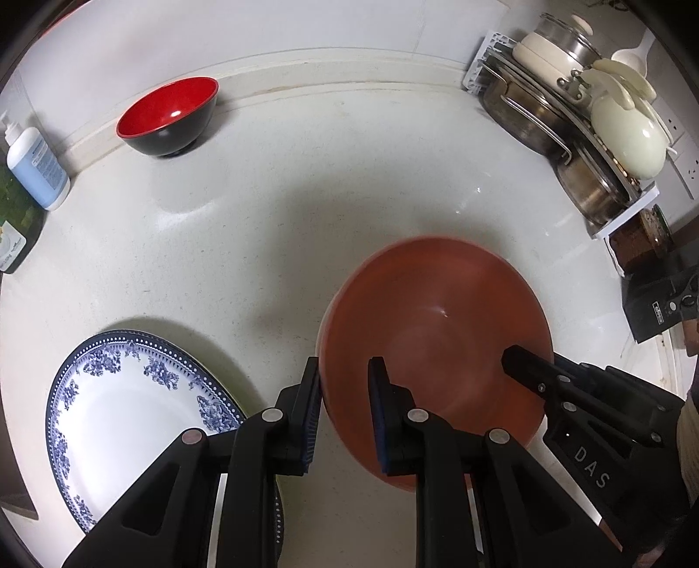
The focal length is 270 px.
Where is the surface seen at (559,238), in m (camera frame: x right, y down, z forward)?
(0.293, -0.080, 0.277)

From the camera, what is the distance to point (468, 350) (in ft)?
0.50

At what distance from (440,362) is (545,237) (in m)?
0.26

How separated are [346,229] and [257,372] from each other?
13.4cm

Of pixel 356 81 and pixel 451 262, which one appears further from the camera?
pixel 356 81

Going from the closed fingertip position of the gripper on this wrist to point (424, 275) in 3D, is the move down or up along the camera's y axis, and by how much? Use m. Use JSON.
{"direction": "up", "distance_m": 0.047}

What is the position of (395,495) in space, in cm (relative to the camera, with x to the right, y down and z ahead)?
(3.5, 14.3, 15.3)

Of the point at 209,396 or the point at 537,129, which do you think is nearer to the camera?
the point at 209,396

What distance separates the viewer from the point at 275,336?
18.2cm

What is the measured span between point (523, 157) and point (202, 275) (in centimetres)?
48.5

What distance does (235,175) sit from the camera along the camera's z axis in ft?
0.74

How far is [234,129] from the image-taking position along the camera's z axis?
0.822 feet

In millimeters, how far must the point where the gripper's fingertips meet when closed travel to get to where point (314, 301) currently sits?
76

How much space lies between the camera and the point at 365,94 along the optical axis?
0.31 meters

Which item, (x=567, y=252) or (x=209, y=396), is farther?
(x=567, y=252)

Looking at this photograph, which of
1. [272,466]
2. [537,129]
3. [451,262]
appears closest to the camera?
[272,466]

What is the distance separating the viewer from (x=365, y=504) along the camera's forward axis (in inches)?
5.85

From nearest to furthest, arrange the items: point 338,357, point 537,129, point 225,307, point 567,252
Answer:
1. point 338,357
2. point 225,307
3. point 567,252
4. point 537,129

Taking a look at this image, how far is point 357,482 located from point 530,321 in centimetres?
15.3

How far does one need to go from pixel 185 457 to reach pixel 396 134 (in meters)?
0.35

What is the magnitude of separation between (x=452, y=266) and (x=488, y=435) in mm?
101

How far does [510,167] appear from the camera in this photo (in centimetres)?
30.9

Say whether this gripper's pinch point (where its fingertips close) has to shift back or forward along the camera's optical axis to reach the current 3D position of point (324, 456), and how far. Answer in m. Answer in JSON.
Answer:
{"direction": "forward", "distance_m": 0.028}

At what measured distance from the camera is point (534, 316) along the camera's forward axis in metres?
0.12

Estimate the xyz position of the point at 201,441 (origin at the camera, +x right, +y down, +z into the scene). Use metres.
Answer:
(-0.042, 0.042, 0.061)

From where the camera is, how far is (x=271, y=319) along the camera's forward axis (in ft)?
0.61

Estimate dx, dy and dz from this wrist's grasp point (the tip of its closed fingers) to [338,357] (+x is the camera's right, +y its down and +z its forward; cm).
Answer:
(-0.3, -0.7, -1.1)
